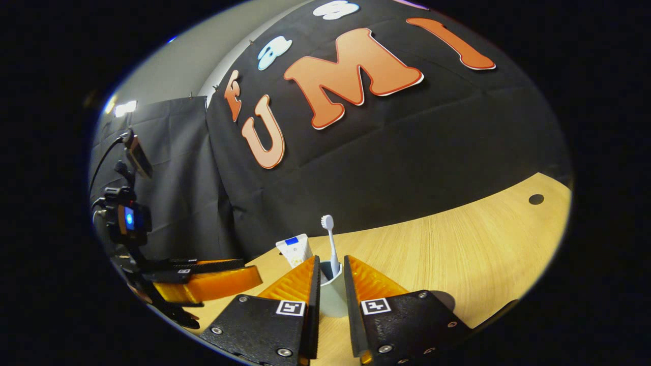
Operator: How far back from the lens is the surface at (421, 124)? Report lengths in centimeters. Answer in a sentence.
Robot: From the lens, the surface at (421, 124) is about 34.7 centimeters away.
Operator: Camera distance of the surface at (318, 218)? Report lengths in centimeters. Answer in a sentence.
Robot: Relative to the camera, the surface at (318, 218) sits at a depth of 69.2 centimeters.
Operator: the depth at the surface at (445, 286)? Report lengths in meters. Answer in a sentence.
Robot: From the lens, the surface at (445, 286) is about 0.167 meters away.
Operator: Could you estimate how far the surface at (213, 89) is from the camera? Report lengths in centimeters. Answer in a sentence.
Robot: The camera is separated from the surface at (213, 89) by 82.3 centimeters.
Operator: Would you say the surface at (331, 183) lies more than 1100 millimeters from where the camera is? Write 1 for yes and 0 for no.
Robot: 0
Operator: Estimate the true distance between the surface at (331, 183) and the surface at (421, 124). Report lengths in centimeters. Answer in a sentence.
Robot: The straight-line distance between the surface at (331, 183) and the surface at (421, 124) is 36.8 centimeters.
